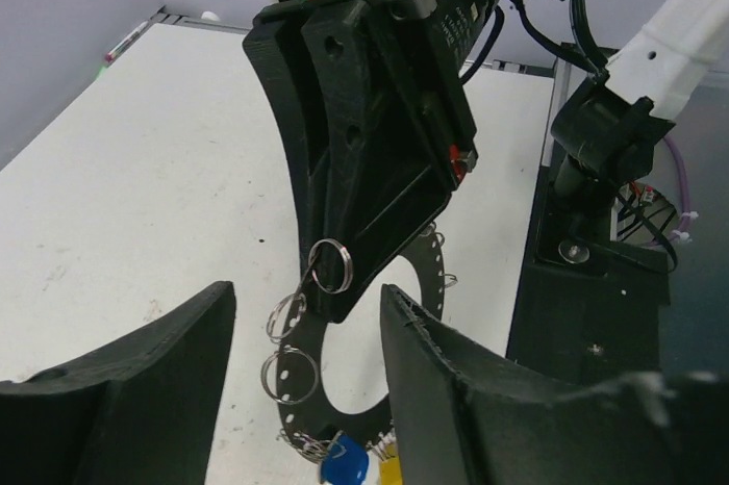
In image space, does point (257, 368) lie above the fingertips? No.
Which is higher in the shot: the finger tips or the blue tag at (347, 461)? In the shot, the finger tips appear higher than the blue tag at (347, 461).
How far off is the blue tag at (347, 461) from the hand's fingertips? I'd put it at 10.9 cm.
